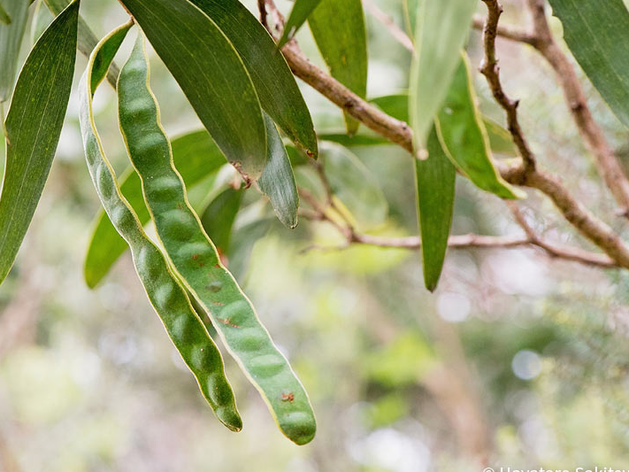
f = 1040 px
Seen from the camera, of the brown branch at x=497, y=87 and the seed pod at x=203, y=256 the further one is the brown branch.
